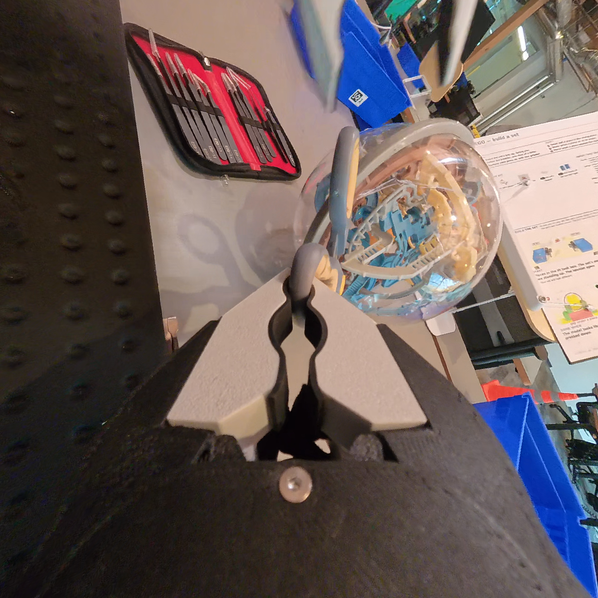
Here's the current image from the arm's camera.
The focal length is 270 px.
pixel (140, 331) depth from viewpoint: 17.4 cm
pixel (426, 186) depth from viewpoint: 20.1 cm
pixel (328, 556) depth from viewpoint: 4.2 cm
